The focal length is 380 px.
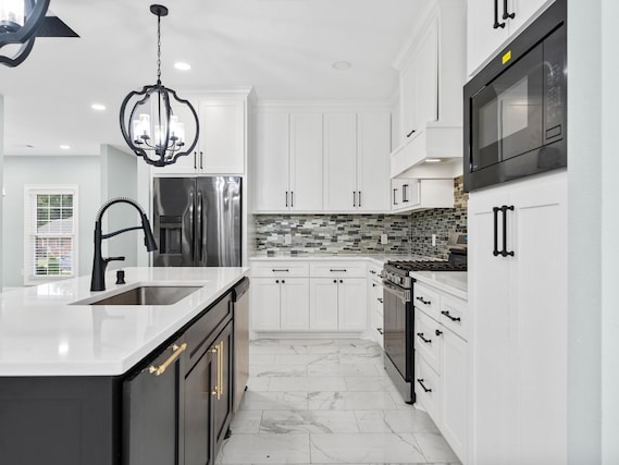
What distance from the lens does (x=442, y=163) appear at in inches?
121

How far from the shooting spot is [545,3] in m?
1.13

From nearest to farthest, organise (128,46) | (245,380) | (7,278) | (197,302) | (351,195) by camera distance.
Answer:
(197,302), (245,380), (128,46), (351,195), (7,278)

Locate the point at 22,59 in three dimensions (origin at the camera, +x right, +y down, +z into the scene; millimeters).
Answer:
(-1055, -635, 1389)

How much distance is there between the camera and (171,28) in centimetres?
286

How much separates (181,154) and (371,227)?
282cm

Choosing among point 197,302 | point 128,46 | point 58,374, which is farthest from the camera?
point 128,46

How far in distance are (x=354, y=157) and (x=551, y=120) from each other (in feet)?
11.4

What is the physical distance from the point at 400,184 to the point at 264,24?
2.16 metres

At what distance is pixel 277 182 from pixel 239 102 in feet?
3.20

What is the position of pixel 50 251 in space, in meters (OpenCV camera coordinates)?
(-5.17, 0.37, 7.56)

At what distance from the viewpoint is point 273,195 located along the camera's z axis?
453 cm

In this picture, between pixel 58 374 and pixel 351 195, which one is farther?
pixel 351 195

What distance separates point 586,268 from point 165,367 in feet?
3.27

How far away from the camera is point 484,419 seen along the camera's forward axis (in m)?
1.52

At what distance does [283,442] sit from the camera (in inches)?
84.6

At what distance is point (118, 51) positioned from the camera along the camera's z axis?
3240 millimetres

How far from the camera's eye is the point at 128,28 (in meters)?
2.86

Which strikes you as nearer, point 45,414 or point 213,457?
point 45,414

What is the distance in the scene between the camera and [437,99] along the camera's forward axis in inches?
98.8

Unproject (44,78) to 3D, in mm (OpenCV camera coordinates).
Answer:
(-2692, -1555, 3837)

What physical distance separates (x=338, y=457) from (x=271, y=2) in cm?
280

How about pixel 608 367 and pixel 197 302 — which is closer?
pixel 608 367
